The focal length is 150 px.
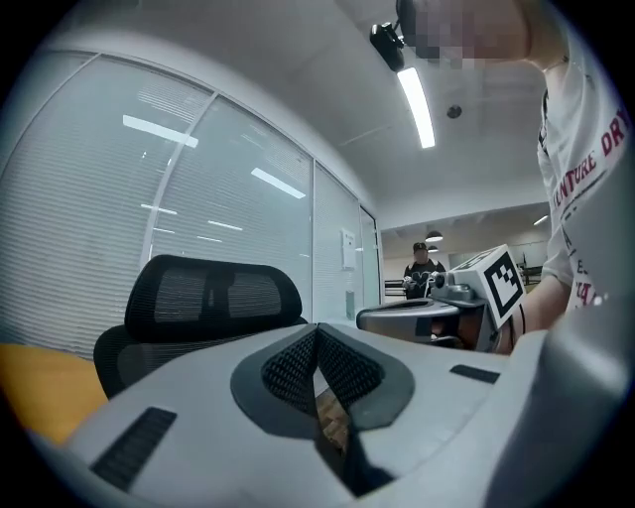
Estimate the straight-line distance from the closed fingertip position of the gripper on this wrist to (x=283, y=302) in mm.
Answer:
267

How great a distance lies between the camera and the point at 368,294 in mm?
2167

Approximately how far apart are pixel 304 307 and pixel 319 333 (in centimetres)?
107.5

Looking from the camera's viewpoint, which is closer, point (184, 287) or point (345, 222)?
point (184, 287)

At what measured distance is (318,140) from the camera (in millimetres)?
1596

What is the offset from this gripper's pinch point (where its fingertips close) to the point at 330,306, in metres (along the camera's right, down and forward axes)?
(0.116, 0.458, 1.258)

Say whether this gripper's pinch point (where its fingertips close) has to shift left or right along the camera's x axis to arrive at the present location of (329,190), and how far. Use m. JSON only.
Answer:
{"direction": "right", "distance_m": 0.128}

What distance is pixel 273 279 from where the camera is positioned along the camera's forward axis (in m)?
0.36

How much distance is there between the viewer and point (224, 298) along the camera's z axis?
0.949 feet

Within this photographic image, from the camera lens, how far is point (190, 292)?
236 mm

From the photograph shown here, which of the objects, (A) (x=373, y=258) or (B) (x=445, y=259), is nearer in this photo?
(A) (x=373, y=258)

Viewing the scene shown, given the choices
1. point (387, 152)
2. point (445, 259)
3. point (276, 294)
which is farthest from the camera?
point (445, 259)

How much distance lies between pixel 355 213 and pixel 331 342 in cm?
217.9

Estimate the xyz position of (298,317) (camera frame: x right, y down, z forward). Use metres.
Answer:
(-0.050, 0.166, 0.364)

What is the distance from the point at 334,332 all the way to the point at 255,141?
4.249 ft

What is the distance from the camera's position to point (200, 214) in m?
0.63

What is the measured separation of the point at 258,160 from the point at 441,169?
11.636 ft

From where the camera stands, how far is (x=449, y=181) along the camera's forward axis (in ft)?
7.66

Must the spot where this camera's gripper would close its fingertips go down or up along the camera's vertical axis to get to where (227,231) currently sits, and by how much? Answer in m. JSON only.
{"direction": "up", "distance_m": 0.166}

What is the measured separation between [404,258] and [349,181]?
2318 mm

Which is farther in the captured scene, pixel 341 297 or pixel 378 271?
pixel 378 271

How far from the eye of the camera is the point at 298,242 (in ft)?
3.76

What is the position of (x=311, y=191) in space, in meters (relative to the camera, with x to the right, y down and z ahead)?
(-0.064, -0.568, 1.348)

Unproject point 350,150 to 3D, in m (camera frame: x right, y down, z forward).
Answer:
(0.552, -1.715, 2.200)

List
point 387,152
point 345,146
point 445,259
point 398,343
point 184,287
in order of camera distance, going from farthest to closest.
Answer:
point 445,259 > point 387,152 > point 345,146 > point 184,287 > point 398,343

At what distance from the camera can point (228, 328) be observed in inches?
10.94

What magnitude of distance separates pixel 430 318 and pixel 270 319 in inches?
12.94
